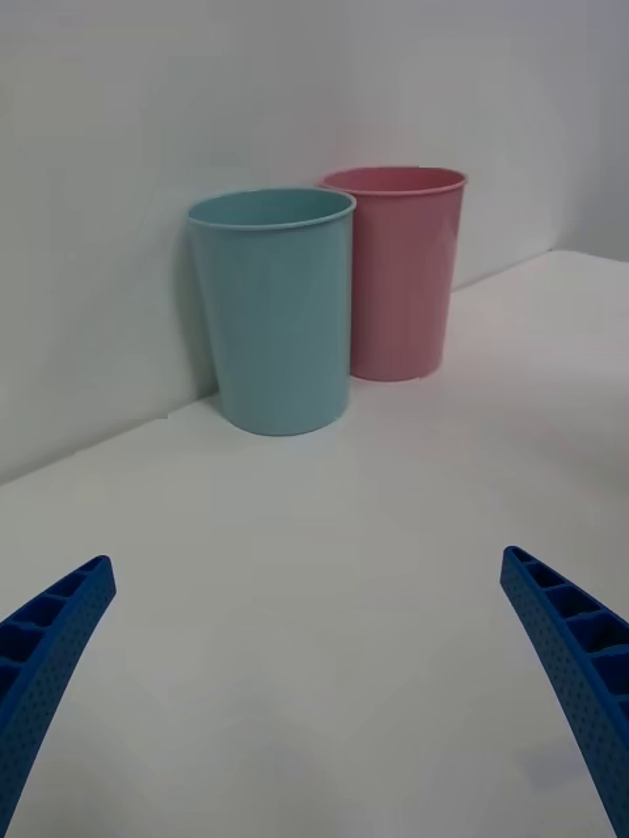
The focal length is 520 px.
how wide the light blue bin near <274, 286> is? 14.5 cm, roughly.
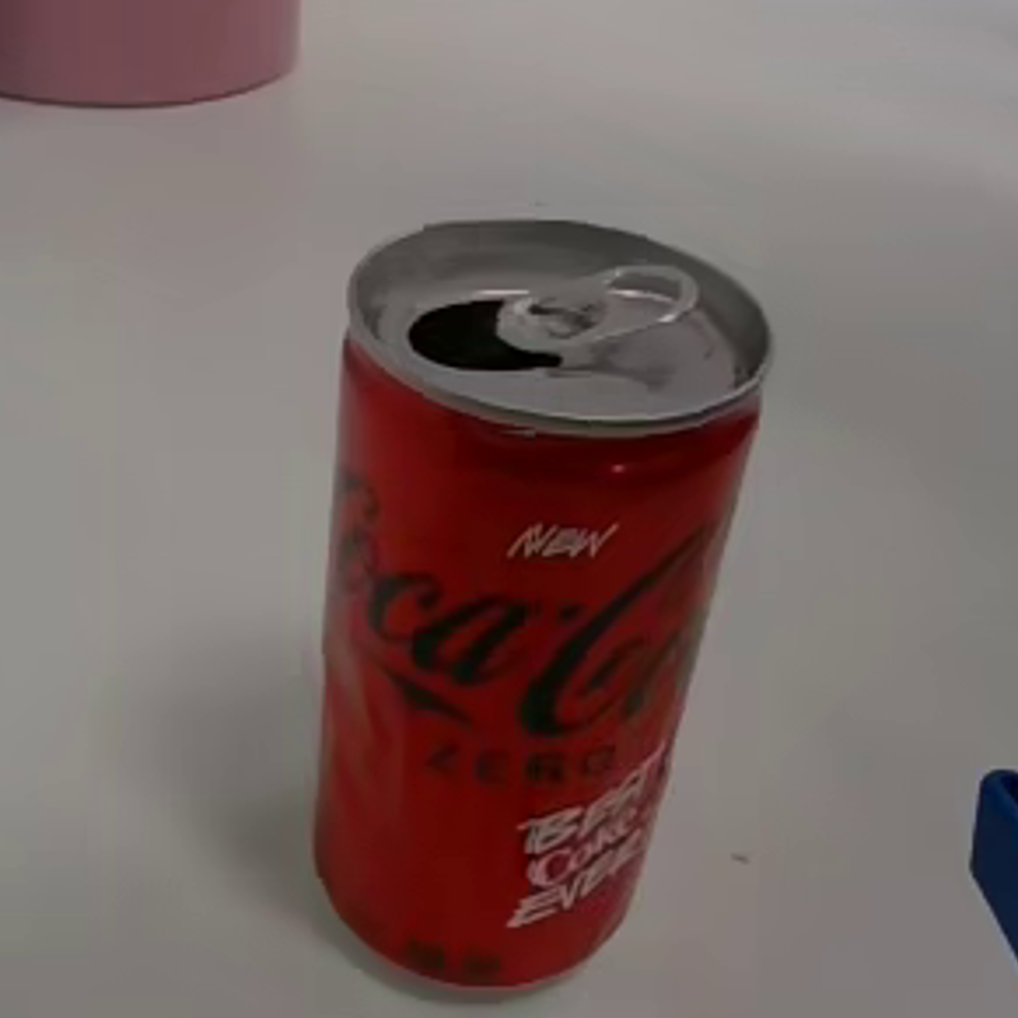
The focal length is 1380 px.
how wide the can near <533, 488> is? 4.8 cm, roughly.
